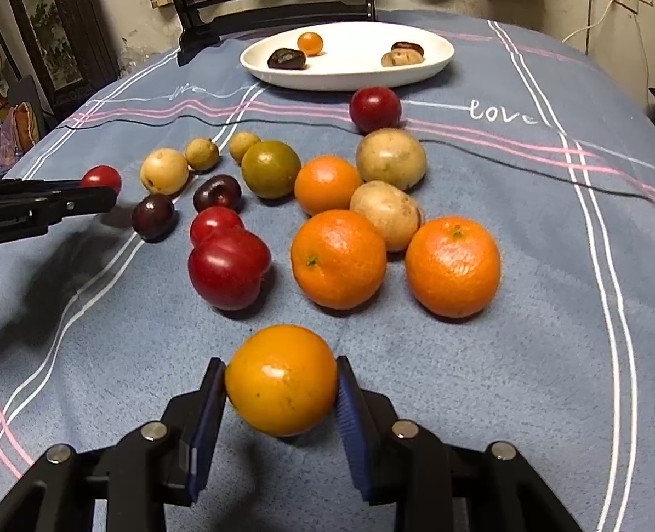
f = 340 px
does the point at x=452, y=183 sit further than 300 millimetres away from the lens no
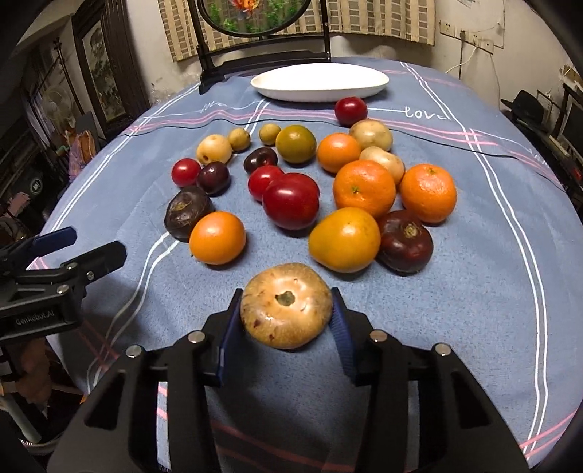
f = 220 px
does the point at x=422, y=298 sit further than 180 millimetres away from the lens no
